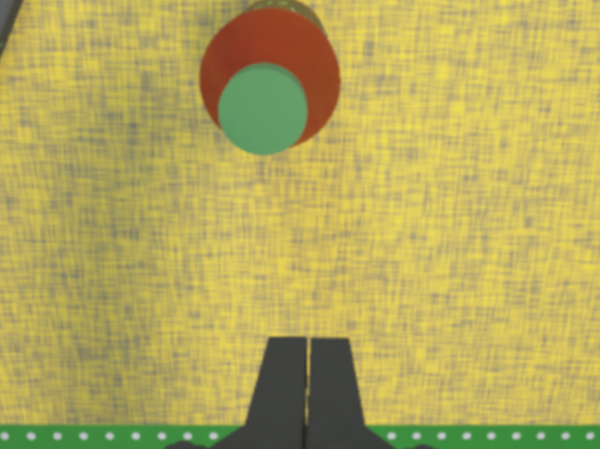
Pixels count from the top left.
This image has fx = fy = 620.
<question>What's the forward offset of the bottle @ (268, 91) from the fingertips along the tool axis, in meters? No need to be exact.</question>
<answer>0.08 meters.</answer>
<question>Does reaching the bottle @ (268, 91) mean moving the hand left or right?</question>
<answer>Left.</answer>
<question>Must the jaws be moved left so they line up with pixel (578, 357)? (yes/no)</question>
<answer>No.</answer>
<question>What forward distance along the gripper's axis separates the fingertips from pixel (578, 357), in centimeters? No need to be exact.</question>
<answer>28 centimeters.</answer>
